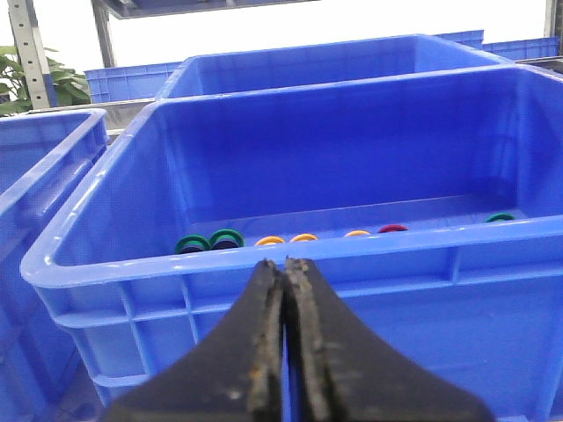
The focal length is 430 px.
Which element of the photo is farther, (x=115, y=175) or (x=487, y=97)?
(x=487, y=97)

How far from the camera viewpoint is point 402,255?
0.209m

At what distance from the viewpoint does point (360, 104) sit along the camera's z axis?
0.489 meters

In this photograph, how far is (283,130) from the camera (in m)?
0.495

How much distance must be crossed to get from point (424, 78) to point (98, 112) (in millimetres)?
354

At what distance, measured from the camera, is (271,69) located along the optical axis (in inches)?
29.33

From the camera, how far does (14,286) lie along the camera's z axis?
28.3 centimetres

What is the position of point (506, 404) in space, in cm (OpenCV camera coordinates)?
(14.1, 13.4, 27.6)

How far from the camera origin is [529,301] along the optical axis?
0.768ft

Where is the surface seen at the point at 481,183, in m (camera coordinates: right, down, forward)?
(0.249, -0.012, 0.545)

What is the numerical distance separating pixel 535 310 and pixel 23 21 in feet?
4.464

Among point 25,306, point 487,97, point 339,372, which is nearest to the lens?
point 339,372

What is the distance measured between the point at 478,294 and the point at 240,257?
12.6 cm

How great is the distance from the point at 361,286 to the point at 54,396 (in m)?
0.241

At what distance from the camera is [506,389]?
0.269 meters

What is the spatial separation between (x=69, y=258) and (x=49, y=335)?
0.115 m

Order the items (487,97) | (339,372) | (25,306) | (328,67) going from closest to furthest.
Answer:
(339,372) → (25,306) → (487,97) → (328,67)

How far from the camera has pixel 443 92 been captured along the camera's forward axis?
19.30 inches

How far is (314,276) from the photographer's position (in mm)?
101

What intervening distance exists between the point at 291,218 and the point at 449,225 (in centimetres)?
18.4

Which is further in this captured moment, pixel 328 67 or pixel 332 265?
pixel 328 67

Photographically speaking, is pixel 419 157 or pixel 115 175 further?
pixel 419 157

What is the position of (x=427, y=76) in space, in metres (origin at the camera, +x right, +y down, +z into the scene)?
(0.160, -0.128, 0.481)
